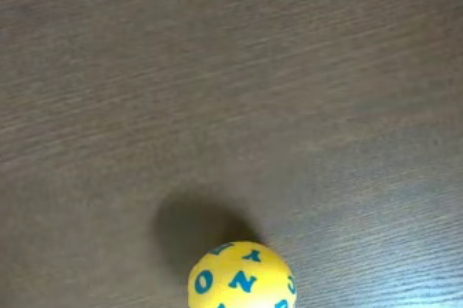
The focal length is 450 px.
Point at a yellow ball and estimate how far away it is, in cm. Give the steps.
Position in the image: (242, 283)
Edge pixels: (188, 297), (296, 297)
Apparent size = 296 - 188 = 108 px
Actual size ≈ 6.2 cm
Depth = focal length * actual size / apparent size = 450 * 6.2 / 108 = 25.8 cm
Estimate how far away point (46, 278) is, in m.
0.299
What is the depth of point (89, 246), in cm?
29.8
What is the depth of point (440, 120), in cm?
30.5
